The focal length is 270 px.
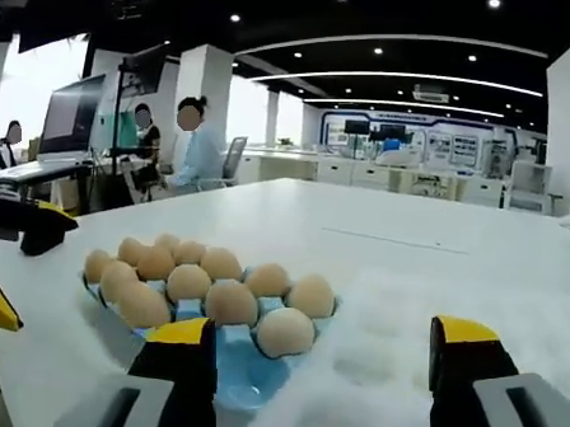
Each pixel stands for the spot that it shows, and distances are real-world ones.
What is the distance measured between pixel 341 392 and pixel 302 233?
15.37 inches

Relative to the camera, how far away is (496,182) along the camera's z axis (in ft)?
6.801

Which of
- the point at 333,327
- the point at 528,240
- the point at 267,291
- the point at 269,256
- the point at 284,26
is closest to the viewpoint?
the point at 333,327

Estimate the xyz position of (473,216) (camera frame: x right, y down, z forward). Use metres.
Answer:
(0.594, 0.019, 0.701)

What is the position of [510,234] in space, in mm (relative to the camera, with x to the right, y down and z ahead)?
(576, 67, 512)

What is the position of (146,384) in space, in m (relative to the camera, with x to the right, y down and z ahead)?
(-0.043, 0.051, 0.061)

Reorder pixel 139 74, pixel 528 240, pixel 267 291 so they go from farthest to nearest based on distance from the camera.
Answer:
pixel 139 74 → pixel 528 240 → pixel 267 291

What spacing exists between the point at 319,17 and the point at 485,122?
4420 millimetres

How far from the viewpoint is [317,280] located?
0.732 feet

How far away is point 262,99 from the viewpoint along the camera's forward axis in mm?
5728

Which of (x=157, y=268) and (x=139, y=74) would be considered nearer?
(x=157, y=268)

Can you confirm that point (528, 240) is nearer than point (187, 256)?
No

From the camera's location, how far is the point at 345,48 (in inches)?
163.32

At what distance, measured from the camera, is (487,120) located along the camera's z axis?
4.522m

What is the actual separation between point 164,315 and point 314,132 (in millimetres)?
6106

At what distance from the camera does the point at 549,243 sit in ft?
1.397

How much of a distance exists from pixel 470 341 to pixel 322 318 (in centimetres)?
14.9

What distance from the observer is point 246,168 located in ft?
11.631

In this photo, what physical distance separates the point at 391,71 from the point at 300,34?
2.087 m

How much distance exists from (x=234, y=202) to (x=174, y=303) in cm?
54.0

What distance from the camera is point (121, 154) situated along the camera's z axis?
1.613 meters

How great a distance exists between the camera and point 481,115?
4.577 m

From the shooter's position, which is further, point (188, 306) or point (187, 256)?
point (187, 256)
